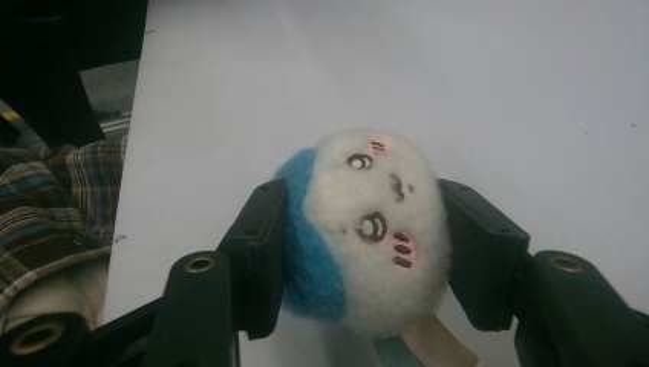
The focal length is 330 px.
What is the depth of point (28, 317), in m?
0.19
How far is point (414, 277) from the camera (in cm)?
7.6
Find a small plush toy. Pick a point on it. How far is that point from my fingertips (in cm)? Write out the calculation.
Where the fingertips would meet: at (350, 209), depth: about 11.2 cm
Small plush toy: at (368, 248), depth: about 7.6 cm
Ahead = object depth - fingertip depth = 7.6 - 11.2 = -3.6 cm
Right of the fingertips: about 0.1 cm
Down from the fingertips: about 0.6 cm
Distance = sqrt(ahead^2 + right^2 + down^2) = sqrt((-3.6)^2 + 0.1^2 + 0.6^2) = 3.7 cm
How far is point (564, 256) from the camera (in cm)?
6.6
